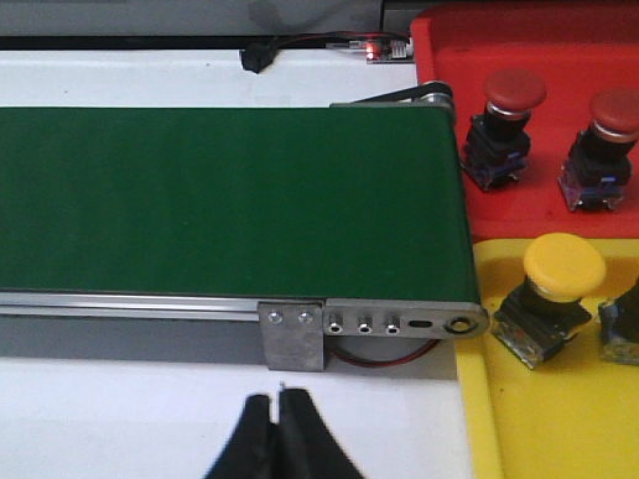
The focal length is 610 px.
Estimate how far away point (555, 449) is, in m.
0.321
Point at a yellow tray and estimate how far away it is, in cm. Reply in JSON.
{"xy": [571, 435], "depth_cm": 32.6}
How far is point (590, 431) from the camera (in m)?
0.326
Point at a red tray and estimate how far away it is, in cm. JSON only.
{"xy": [588, 46], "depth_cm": 52.0}
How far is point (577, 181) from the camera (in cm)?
40.6
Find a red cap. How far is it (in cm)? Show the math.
Pixel: (514, 89)
Edges: (484, 90), (545, 90)
Apparent size = 545 − 484 = 61 px
True size ≈ 3.6 cm
Depth = focal length × true size ÷ apparent size = 610 × 3.6 ÷ 61 = 36.0 cm
